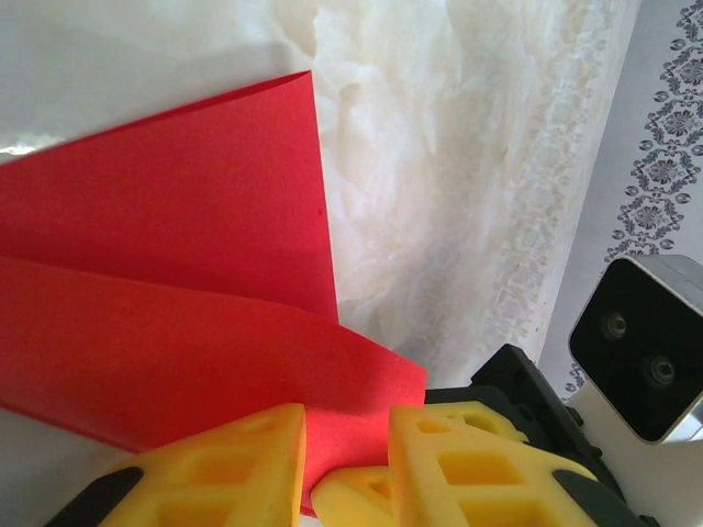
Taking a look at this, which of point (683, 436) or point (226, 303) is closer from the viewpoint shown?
point (226, 303)

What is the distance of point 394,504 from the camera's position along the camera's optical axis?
0.282 feet

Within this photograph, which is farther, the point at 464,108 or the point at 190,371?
the point at 464,108

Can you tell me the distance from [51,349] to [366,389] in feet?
0.22

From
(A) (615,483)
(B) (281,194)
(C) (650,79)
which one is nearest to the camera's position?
(B) (281,194)

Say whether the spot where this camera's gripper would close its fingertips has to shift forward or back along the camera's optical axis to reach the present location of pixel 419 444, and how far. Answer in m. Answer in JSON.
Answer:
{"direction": "back", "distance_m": 0.021}

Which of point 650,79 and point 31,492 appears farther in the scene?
point 650,79

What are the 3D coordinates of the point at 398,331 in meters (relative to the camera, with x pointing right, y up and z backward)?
(0.020, -0.024, -0.165)

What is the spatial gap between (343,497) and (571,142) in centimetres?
35.1

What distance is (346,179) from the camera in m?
0.11

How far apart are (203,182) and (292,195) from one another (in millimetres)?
23

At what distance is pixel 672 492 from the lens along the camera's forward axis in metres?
0.12

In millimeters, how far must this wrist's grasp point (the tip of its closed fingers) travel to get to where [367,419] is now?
14

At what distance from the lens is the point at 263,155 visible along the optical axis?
0.272ft

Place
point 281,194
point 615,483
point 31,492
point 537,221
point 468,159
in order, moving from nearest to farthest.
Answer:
point 31,492 < point 281,194 < point 615,483 < point 468,159 < point 537,221

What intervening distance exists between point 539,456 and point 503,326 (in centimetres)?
27.3

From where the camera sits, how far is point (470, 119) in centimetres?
16.6

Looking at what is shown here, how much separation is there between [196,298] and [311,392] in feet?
0.12

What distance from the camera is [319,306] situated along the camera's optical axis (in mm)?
113

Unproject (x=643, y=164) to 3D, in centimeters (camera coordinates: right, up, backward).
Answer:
(38.6, 13.3, -55.3)

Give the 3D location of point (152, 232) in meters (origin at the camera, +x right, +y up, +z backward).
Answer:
(-0.031, 0.006, -0.069)

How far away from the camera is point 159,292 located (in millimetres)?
69

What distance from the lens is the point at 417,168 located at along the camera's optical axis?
5.57 inches

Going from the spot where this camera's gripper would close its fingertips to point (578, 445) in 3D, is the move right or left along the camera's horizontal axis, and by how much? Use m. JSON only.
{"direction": "right", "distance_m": 0.070}

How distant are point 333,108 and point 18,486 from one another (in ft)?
0.30

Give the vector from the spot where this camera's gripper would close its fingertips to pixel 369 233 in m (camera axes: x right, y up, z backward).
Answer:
(0.007, 0.044, -0.034)

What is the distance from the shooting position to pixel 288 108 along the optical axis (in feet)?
0.28
